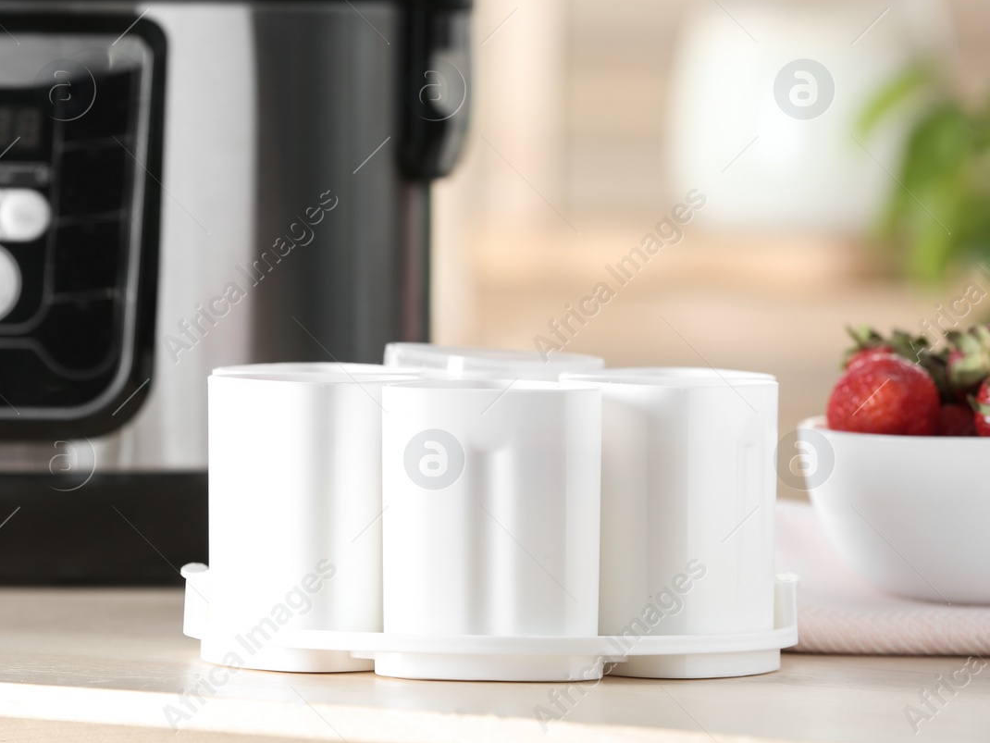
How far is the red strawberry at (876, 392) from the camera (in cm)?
157.7
